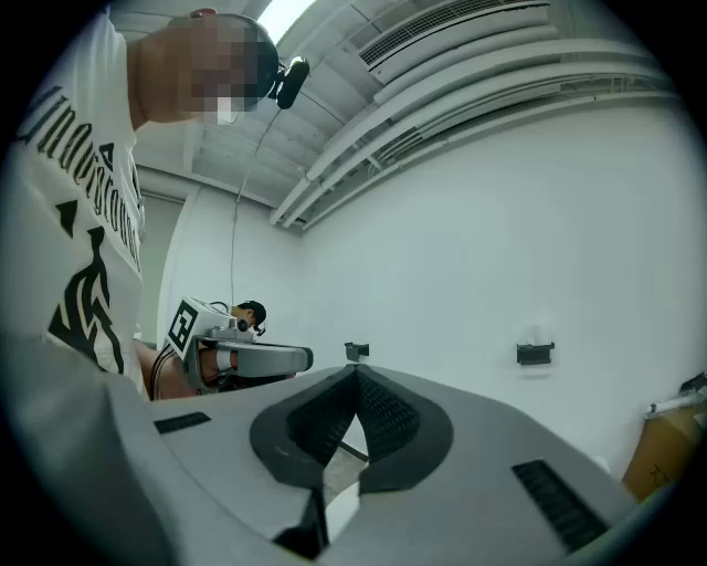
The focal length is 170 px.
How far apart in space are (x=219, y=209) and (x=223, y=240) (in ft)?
1.367

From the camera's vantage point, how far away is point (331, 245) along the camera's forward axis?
5.772 ft

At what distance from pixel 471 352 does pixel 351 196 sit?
1617 millimetres

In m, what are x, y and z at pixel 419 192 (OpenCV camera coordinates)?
(0.481, -0.661, 1.131)

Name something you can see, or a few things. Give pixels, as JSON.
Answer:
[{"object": "holder", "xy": [536, 355]}]

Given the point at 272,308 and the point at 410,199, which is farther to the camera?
the point at 272,308

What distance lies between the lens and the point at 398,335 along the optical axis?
107.0 centimetres

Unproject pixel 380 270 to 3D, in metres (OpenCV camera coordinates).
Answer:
(0.193, -0.078, 1.268)

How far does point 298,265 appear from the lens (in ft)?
7.166

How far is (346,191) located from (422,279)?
54.33 inches

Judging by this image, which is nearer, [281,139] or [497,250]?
[497,250]

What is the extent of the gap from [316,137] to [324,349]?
81.55 inches

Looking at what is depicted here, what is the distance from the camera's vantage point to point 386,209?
132.8 cm

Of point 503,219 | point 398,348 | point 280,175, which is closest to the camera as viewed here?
point 503,219

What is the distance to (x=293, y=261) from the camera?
7.022ft

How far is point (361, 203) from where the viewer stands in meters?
1.550

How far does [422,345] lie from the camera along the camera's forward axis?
942 millimetres

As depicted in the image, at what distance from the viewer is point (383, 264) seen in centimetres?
125.4
